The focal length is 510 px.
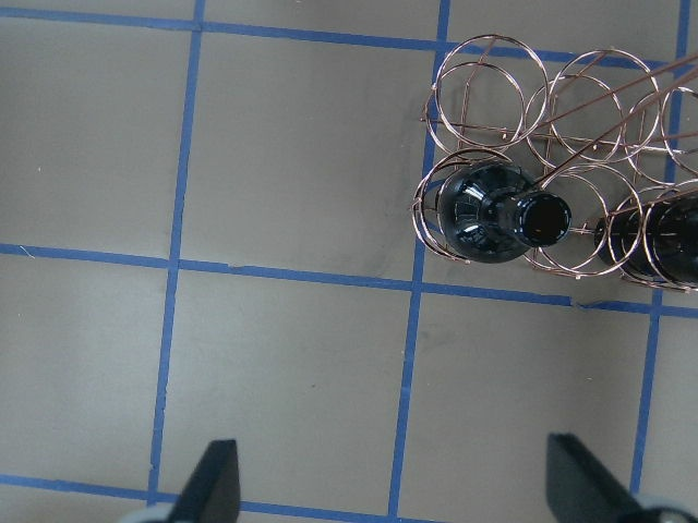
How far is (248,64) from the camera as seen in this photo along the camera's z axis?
50.1 centimetres

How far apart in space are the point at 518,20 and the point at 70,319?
537 mm

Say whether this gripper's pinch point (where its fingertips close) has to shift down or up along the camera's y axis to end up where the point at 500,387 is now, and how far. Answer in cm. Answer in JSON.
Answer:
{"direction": "down", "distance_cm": 6.7}

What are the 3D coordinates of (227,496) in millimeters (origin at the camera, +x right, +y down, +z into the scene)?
(-33, 62, 133)

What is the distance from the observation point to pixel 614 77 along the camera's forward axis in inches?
19.41

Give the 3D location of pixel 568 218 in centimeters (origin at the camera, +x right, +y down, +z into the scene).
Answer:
(10.7, -2.1, 25.0)

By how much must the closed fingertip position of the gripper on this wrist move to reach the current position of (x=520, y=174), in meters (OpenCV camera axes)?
(0.101, -0.115, 0.177)

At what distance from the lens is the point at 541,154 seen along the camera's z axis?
1.638ft

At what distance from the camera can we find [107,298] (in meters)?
0.512

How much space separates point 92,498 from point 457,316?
1.365 feet

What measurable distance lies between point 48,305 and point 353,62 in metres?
0.392

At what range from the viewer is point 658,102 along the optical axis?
49.7cm

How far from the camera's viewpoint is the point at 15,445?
1.699 ft

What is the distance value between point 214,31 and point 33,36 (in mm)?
184

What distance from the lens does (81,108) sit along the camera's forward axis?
50.7 centimetres

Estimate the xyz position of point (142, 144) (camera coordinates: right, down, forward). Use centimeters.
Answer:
(-20.9, -11.7, 50.7)

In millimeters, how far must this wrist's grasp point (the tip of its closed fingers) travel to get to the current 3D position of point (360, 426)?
364

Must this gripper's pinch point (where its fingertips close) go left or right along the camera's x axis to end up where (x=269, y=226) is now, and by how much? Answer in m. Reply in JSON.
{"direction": "left", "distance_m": 0.093}

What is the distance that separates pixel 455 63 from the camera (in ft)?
1.631

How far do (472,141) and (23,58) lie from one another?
457mm

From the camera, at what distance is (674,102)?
1.620ft

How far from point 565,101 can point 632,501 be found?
0.461m
